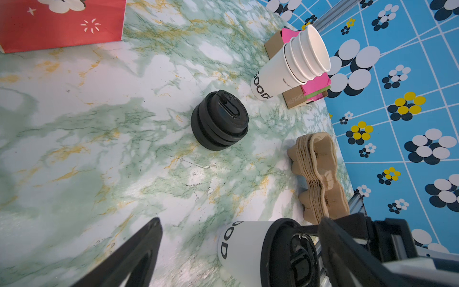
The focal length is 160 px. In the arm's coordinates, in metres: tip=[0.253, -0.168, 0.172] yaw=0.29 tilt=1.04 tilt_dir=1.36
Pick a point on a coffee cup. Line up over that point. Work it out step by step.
Coffee cup: pixel (244, 245)
Spot straight below the gripper: (159, 214)
Offset right in the picture ≈ 0.087 m
Offset up in the picture ≈ -0.033 m
Picture right, in the arm's axes = (cos(yaw), sin(yaw)) = (cos(0.29), sin(0.29)) = (0.958, 0.286)
Picture up, in the arm's axes = (-sin(yaw), cos(yaw)) = (-0.286, 0.958)
Move = offset right × picture right + offset up × picture up = 0.087 × (0.958, 0.286) + (-0.033) × (-0.286, 0.958) = (0.093, -0.007) m
Goal = tip + move = (0.253, -0.168) + (0.093, -0.007) = (0.346, -0.175) m
Distance to move = √(0.093² + (-0.007)²) = 0.093 m
Lined up before moving (within 0.02 m)? 0.093 ≥ 0.02, so no
